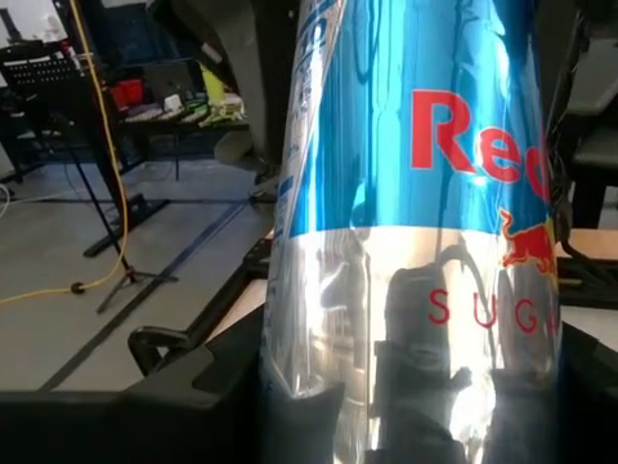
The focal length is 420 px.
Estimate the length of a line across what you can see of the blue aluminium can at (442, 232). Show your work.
Real size ≈ 4.5 cm
Opposite edges: (274, 232), (552, 232)
Size in pixels = 552 - 274 = 278 px
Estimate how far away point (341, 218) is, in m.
0.064
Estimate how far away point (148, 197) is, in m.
3.258
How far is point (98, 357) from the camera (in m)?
1.792
